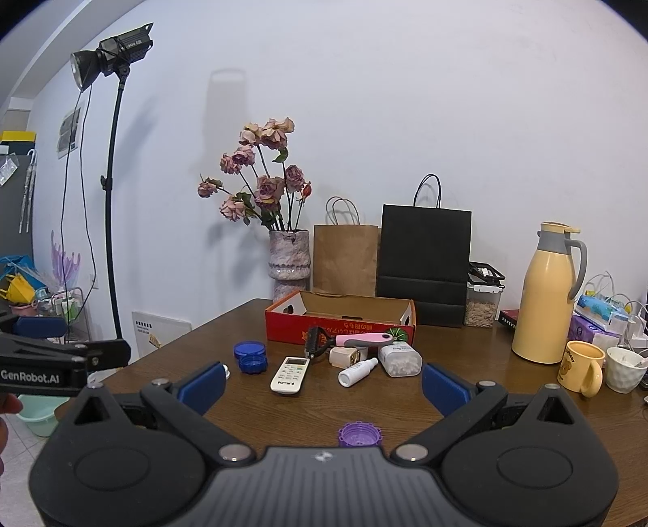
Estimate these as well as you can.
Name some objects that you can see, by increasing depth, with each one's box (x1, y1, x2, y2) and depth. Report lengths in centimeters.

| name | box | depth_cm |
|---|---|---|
| purple plastic lid | [339, 421, 382, 447] | 35.7 |
| white remote control | [270, 357, 309, 395] | 46.4 |
| white bottle | [338, 358, 378, 387] | 48.7 |
| yellow thermos jug | [512, 222, 587, 364] | 51.0 |
| clear plastic container | [378, 341, 422, 377] | 52.3 |
| red cardboard box | [265, 291, 416, 345] | 65.4 |
| clear plastic container | [464, 281, 505, 328] | 77.0 |
| black paper bag | [376, 205, 471, 327] | 78.9 |
| marbled flower vase | [269, 230, 311, 301] | 88.5 |
| brown paper bag | [312, 196, 379, 296] | 89.6 |

